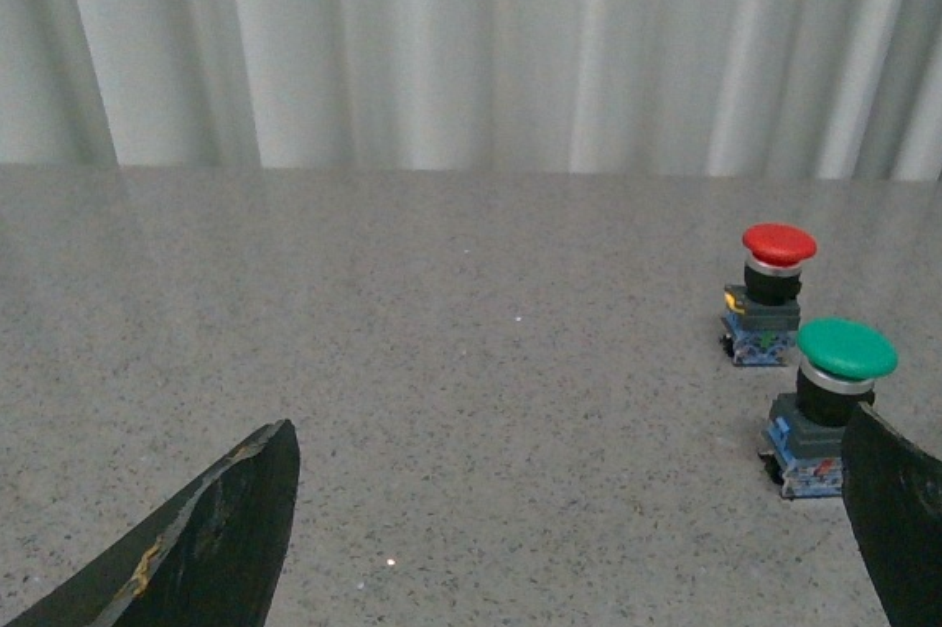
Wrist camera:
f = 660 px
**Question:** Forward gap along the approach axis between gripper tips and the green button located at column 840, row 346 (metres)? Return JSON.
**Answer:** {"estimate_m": 0.140}

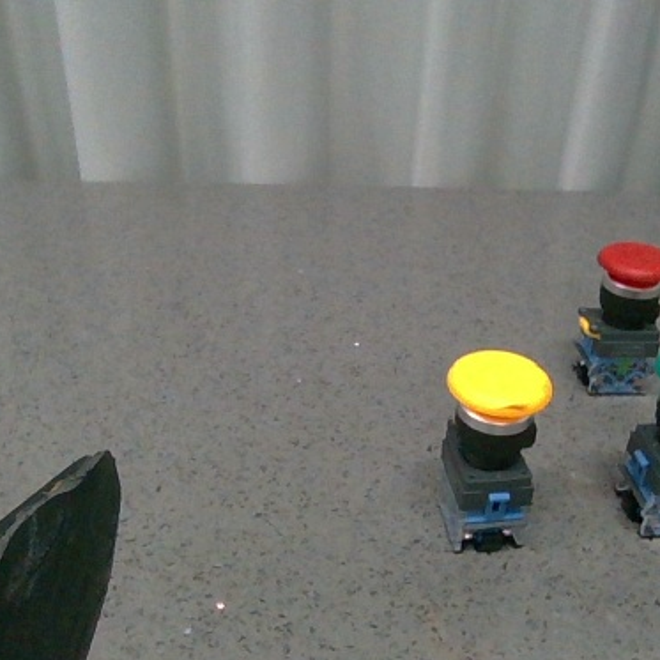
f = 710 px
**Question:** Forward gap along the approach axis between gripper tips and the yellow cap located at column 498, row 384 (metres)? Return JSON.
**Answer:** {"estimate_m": 0.135}

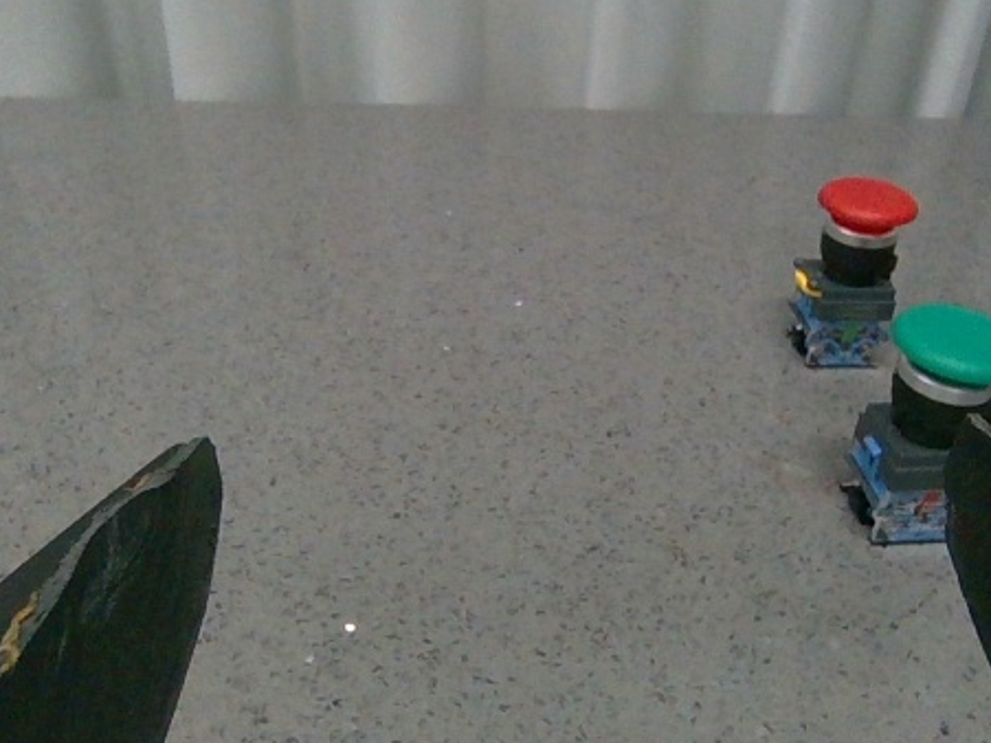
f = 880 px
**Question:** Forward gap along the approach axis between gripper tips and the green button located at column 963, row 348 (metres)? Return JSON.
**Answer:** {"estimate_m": 0.135}

